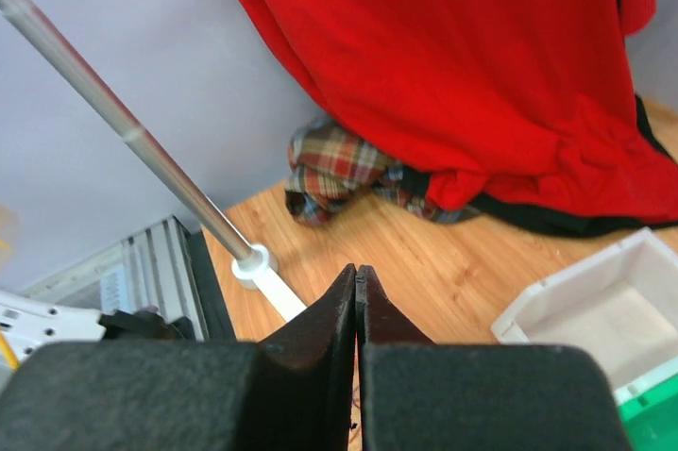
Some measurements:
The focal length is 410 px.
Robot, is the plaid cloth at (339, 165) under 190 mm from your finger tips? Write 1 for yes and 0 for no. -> 0
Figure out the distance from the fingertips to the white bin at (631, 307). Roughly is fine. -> approx. 410 mm
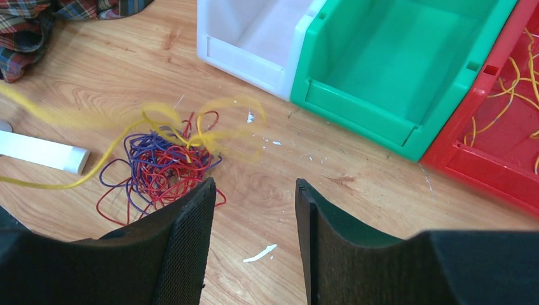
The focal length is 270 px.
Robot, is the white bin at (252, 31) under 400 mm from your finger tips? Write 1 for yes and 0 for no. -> 1
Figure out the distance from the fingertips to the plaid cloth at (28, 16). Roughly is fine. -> approx. 421 mm
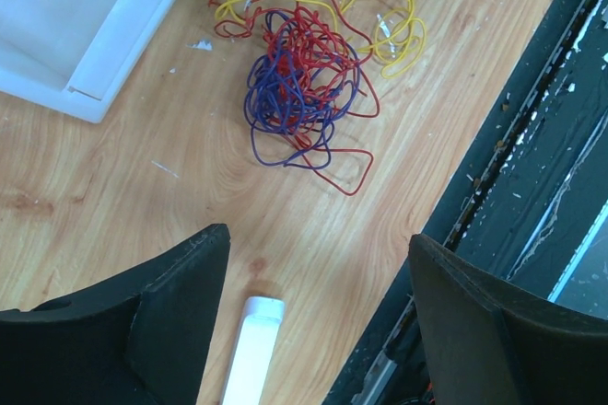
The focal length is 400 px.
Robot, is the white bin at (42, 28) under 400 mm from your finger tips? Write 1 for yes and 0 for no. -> 1
